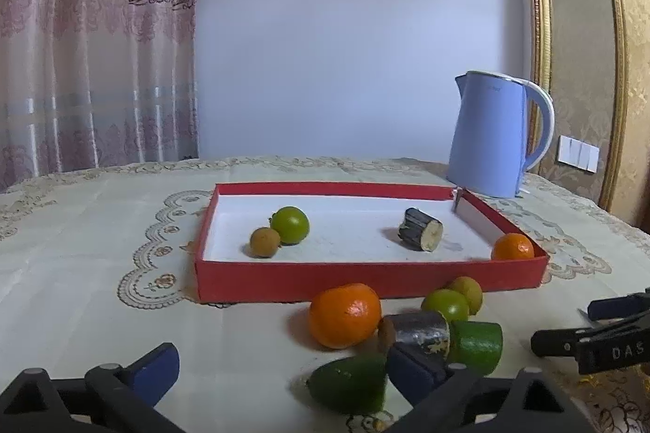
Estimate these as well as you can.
Explaining to a person looking back at the camera: is the small brown fruit @ (264, 242) on their left or right relative to the dark cut stub? right
If the small brown fruit @ (264, 242) were moved to exactly where the blue kettle is, would it look bigger in the photo? no
With one ping from a sonar on the camera, would it pick up the echo off the small brown fruit @ (264, 242) before the one off the mandarin @ (345, 315)? no
Would a robot that believes the blue kettle is further right than the small brown fruit @ (264, 242) in this view be mistaken? no
Consider two statements: the green cut cylinder @ (475, 345) is to the right of the mandarin @ (345, 315), and the green cut cylinder @ (475, 345) is to the left of the mandarin @ (345, 315). Which statement holds, the second claim or the first claim? the first claim
Assuming they are the same real size, which would fill more of this camera's frame, the dark cut stub or the blue kettle? the dark cut stub
